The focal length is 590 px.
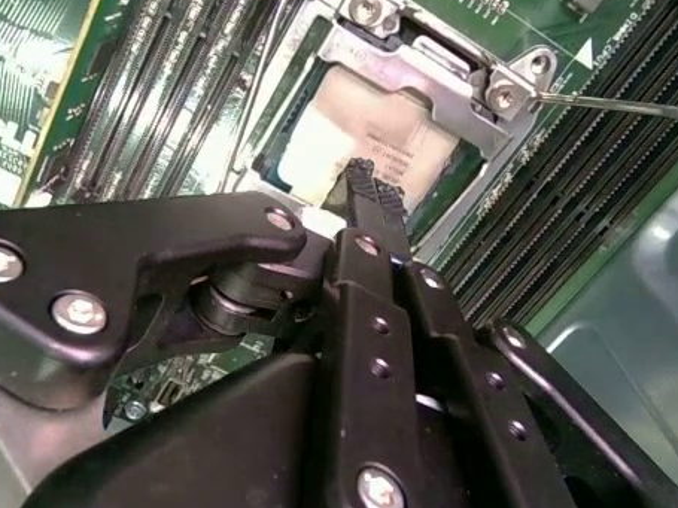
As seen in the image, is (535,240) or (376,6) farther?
(535,240)

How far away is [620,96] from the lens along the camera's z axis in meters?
0.172

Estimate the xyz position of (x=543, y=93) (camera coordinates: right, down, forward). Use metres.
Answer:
(0.057, -0.045, 0.166)

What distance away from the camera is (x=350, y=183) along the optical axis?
15.4 centimetres

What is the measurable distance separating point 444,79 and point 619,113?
0.180ft

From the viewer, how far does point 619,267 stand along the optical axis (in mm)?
198

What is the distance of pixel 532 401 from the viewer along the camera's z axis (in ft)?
0.361

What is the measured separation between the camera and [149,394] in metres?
0.215

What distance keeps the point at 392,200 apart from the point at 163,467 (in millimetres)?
106

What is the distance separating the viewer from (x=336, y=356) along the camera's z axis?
8.2 cm

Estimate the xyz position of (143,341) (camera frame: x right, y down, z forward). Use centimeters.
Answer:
(-3.1, 1.4, 9.4)

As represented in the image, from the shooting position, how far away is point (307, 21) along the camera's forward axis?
15.9 centimetres

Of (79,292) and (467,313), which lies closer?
(79,292)

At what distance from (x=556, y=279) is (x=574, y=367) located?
0.029 meters

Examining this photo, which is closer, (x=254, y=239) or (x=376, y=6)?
(x=254, y=239)

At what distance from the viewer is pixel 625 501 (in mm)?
93

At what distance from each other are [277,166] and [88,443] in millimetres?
118
